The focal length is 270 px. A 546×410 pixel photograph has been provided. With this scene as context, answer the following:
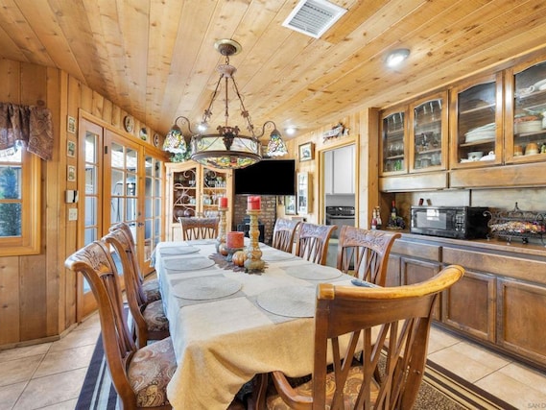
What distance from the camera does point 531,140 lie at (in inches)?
85.3

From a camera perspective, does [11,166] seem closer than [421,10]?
No

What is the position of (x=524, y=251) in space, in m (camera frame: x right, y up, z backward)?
(1.80, -0.33, -1.96)

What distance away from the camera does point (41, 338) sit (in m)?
2.23

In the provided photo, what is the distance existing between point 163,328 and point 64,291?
1399mm

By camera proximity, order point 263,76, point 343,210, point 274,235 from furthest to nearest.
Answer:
point 343,210
point 274,235
point 263,76

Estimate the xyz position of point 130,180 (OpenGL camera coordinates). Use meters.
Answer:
(-1.97, 0.33, -3.64)

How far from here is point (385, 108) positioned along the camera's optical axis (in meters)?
3.29

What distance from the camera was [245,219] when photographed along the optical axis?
5440 millimetres

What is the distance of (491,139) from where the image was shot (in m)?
2.37

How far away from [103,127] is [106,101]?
30cm

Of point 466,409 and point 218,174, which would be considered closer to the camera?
point 466,409

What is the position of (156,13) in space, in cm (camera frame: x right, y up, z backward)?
(-71, 116, -161)

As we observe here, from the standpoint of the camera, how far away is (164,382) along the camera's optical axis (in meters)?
1.08

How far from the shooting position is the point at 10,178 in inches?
85.8

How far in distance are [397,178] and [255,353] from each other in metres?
2.78

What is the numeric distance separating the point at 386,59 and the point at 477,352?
248 centimetres

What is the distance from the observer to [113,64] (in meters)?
2.22

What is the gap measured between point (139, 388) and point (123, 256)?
73 centimetres

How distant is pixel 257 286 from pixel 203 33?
1692 mm

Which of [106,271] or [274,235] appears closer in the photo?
[106,271]

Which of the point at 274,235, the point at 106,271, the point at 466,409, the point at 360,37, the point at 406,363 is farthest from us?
the point at 274,235

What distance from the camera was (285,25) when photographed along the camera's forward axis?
1.74 meters
